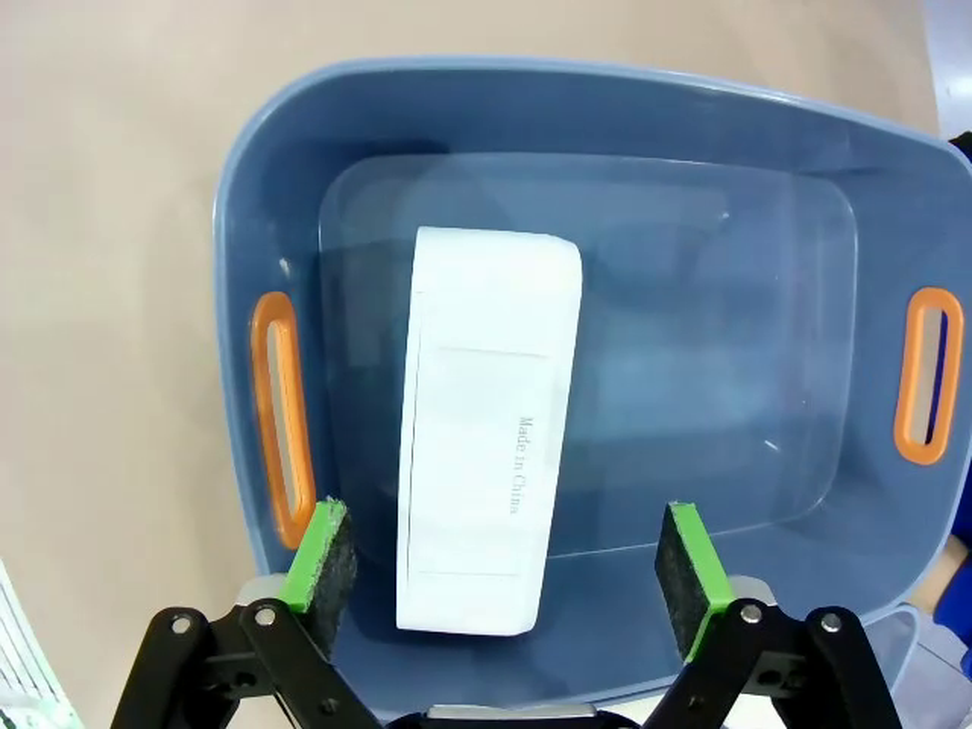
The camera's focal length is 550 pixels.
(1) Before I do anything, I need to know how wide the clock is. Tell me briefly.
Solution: It measures about 4.7cm.
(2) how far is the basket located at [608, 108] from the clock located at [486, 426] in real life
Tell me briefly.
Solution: Around 10.4cm.
